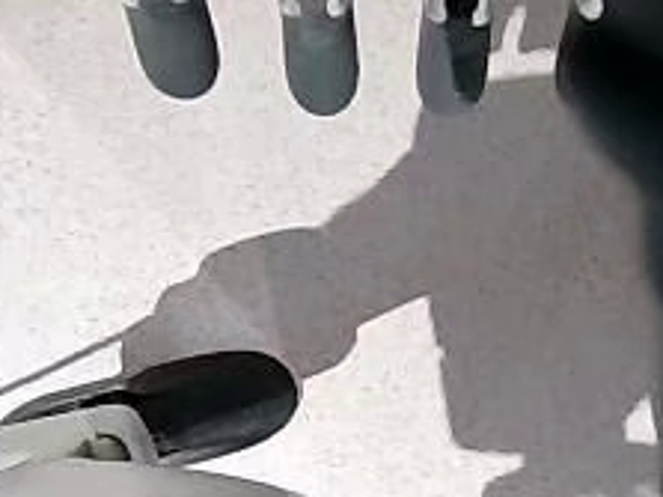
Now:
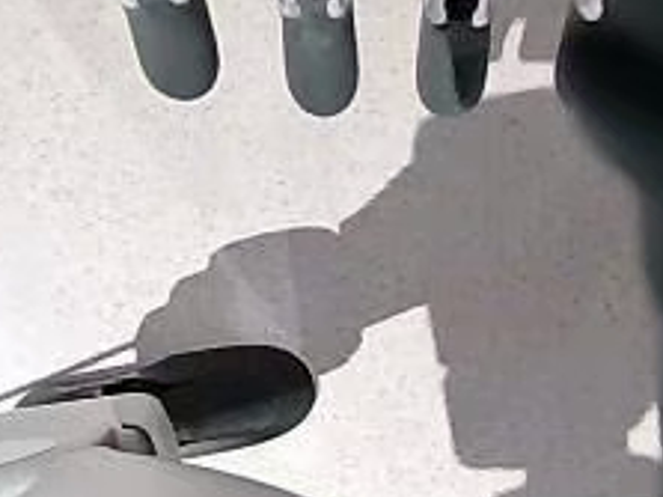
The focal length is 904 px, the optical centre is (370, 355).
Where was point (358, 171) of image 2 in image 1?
[328, 170]
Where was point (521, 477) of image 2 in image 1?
[516, 465]
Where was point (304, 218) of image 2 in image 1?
[279, 221]
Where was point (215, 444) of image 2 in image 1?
[197, 453]
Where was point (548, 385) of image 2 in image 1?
[533, 371]
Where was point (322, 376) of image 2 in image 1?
[306, 378]
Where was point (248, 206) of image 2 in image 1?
[219, 213]
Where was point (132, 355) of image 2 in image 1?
[110, 369]
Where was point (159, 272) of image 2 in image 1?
[133, 283]
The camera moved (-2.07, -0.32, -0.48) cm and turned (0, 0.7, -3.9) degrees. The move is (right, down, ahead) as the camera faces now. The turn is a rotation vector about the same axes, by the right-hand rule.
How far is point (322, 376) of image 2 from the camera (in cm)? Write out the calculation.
In image 1: (306, 378)
Lens distortion: small
With the camera's turn undone = (306, 378) rotated by (0, -0.7, 3.9) degrees = (293, 373)
Parallax in x = 293 - 322 = -29 px
Pixels from centre = 293 - 370 = -77 px
Depth = (focal length * move right - pixels from centre * move ahead) / parallax = (904 * (-2.07) - (-77) * (-0.48)) / (-29) = (-1871.28 - 36.96) / (-29) = -1908.24 / (-29) = 65.8 cm
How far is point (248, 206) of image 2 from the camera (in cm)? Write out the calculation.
In image 1: (219, 213)
Lens distortion: small
With the camera's turn undone = (219, 213) rotated by (0, -0.7, 3.9) degrees = (218, 202)
Parallax in x = 218 - 248 = -30 px
Pixels from centre = 218 - 370 = -152 px
Depth = (focal length * move right - pixels from centre * move ahead) / parallax = (904 * (-2.07) - (-152) * (-0.48)) / (-30) = (-1871.28 - 72.96) / (-30) = -1944.24 / (-30) = 64.8 cm
